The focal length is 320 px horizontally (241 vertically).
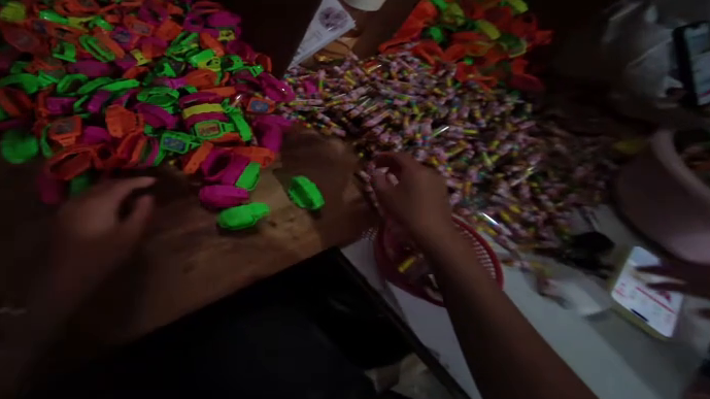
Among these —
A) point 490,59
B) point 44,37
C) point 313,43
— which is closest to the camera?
point 44,37

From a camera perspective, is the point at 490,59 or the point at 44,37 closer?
the point at 44,37

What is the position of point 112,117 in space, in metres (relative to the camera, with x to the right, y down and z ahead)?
(-0.278, -0.118, 0.305)

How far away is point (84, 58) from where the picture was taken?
0.362 metres

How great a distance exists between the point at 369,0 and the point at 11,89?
0.591 m

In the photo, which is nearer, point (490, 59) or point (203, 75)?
point (203, 75)

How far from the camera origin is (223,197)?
0.378 m

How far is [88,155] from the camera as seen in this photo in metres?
0.299

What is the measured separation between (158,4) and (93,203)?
1.543 ft

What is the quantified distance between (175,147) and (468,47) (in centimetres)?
57.7

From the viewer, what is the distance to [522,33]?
78.8 cm

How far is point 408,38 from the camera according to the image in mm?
603

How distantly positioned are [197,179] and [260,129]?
146 mm

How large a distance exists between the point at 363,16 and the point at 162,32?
14.77 inches

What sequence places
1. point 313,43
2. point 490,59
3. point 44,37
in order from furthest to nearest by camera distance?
point 490,59
point 313,43
point 44,37

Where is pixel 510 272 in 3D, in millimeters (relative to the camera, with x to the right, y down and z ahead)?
(183, 113, 563)

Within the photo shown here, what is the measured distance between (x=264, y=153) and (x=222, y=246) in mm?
165

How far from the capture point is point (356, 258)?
454mm

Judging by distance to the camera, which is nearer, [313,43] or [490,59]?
[313,43]

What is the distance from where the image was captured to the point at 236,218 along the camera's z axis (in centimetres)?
37.1

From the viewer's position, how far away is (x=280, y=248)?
0.398 metres

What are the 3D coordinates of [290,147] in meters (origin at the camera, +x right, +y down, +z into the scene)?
(-0.091, -0.098, 0.481)

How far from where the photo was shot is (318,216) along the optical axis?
1.457ft
